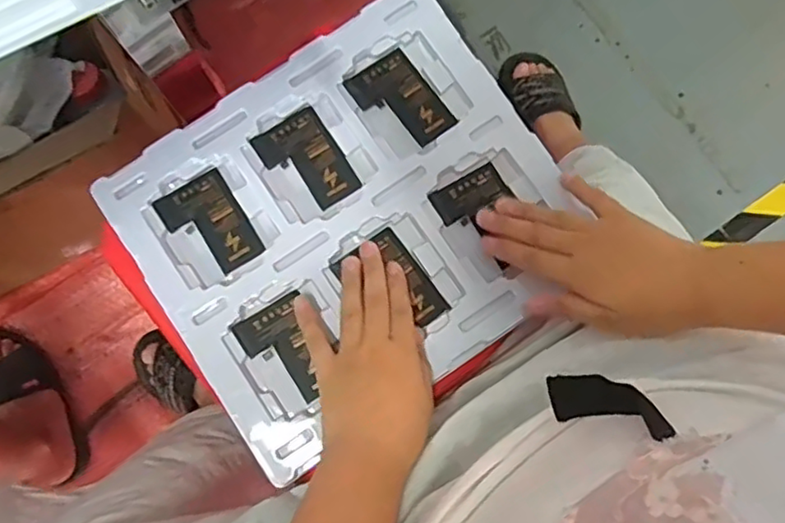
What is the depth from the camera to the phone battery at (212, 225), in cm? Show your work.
Edges: (183, 185), (236, 270)
Real span across the line of sight: about 7.9 cm
Span in the image = sqrt((236 - 183)^2 + (270 - 185)^2) = 100 px
Focal length: about 630 px
Depth = focal length * real span / span in the image = 630 * 7.9 / 100 = 49.8 cm
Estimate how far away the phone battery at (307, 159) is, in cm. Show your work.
Edges: (280, 122), (333, 205)
Real span across the line of sight: about 8.0 cm
Span in the image = sqrt((333 - 280)^2 + (205 - 122)^2) = 98 px
Depth = focal length * real span / span in the image = 630 * 8.0 / 98 = 51.4 cm
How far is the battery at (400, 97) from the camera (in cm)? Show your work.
Edges: (370, 64), (432, 142)
Real span across the line of sight: about 8.1 cm
Span in the image = sqrt((432 - 370)^2 + (142 - 64)^2) = 100 px
Depth = focal length * real span / span in the image = 630 * 8.1 / 100 = 51.0 cm
